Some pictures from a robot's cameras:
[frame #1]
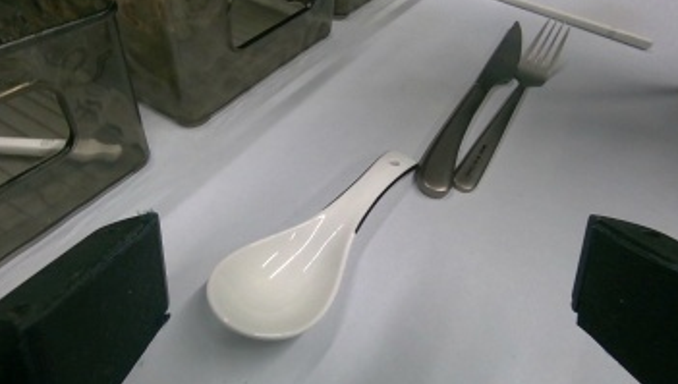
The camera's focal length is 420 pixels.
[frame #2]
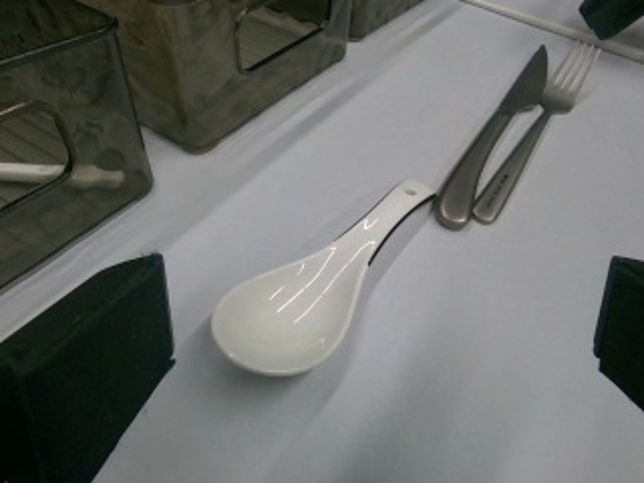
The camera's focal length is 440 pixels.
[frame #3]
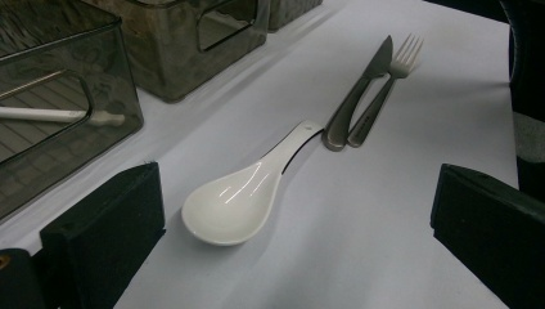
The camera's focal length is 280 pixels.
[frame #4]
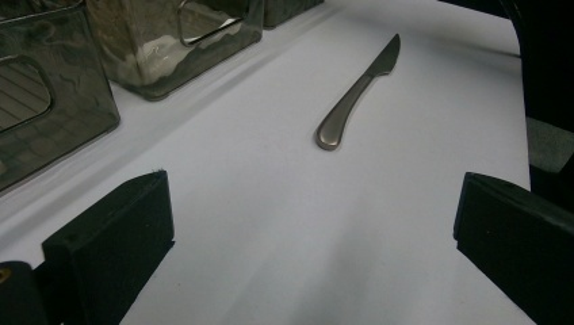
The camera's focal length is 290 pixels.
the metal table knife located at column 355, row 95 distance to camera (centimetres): 26
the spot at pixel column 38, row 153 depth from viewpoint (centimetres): 16
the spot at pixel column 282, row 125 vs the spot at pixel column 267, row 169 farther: spot at pixel column 282, row 125
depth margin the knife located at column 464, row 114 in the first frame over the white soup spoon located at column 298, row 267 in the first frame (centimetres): 8
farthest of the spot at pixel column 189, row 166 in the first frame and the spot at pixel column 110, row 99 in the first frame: spot at pixel column 189, row 166 in the first frame
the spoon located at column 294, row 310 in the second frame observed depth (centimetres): 17
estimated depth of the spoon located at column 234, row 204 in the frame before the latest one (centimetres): 17
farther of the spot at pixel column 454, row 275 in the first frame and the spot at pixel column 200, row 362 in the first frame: spot at pixel column 454, row 275 in the first frame
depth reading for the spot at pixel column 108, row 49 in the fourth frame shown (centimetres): 20
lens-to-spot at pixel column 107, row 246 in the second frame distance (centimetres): 19
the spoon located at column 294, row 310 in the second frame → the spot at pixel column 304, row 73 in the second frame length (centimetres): 17
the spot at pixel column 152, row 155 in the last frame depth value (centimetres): 19
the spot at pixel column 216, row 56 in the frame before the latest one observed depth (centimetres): 24
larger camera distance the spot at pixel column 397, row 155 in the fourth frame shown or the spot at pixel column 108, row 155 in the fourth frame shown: spot at pixel column 397, row 155 in the fourth frame shown
